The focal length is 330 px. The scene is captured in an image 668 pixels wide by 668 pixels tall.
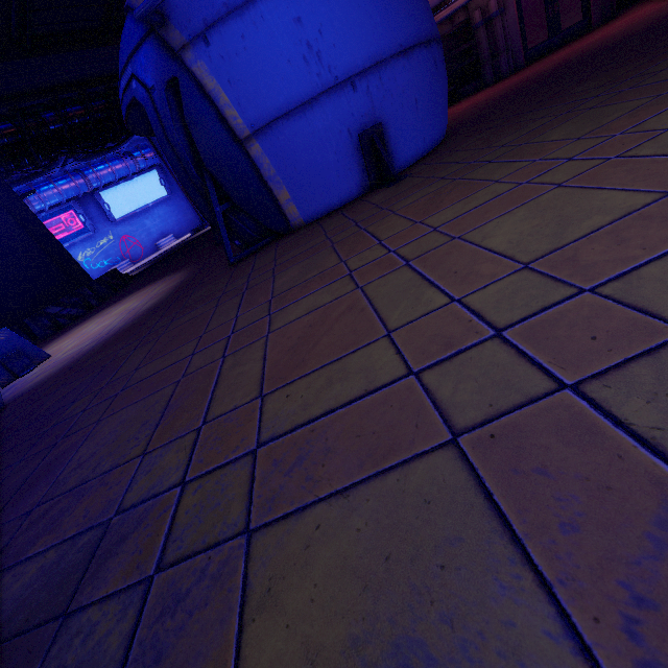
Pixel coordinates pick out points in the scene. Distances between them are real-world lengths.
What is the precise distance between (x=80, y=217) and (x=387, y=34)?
36.6 m

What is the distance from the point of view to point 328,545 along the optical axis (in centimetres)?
113

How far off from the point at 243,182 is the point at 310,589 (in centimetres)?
629

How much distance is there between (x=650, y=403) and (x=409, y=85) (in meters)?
6.75

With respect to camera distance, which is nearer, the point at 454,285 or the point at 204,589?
the point at 204,589

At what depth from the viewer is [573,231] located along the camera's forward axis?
2.02 metres

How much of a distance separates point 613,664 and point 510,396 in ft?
2.47

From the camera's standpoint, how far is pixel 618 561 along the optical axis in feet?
2.56

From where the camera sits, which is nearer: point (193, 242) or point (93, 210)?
point (193, 242)

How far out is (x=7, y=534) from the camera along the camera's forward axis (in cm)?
214

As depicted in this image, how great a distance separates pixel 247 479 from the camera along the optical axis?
5.11ft

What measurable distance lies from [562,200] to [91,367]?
6.01 meters

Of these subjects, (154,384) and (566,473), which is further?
(154,384)

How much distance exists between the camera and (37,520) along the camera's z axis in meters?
2.12

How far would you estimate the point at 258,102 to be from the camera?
5.28 metres

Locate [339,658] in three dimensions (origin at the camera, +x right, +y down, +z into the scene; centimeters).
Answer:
(1, 84, 87)

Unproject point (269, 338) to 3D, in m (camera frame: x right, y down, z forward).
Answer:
(-0.54, 0.04, 2.79)

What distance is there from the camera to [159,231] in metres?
37.6

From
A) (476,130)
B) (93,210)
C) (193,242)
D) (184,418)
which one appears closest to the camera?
(184,418)

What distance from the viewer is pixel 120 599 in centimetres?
133

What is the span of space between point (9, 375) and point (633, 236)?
1038 centimetres

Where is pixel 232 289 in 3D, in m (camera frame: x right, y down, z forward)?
(-1.50, -0.65, 4.92)

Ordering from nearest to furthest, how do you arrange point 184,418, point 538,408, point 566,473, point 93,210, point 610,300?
point 566,473
point 538,408
point 610,300
point 184,418
point 93,210
